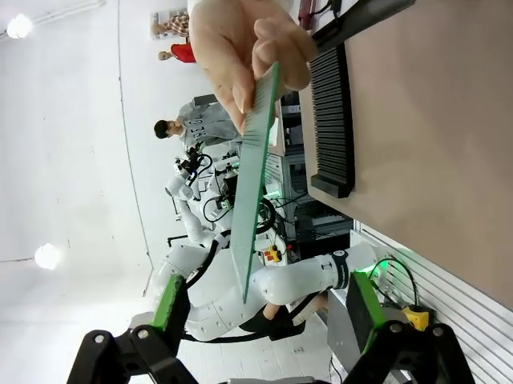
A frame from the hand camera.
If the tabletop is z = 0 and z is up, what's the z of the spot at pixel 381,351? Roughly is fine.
31cm

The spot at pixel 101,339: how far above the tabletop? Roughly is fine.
43cm

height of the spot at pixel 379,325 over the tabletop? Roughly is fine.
31cm

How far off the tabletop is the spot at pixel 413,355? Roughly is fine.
30cm

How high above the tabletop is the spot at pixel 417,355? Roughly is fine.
30cm

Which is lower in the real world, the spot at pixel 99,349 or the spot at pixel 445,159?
The spot at pixel 445,159

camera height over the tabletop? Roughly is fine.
37cm

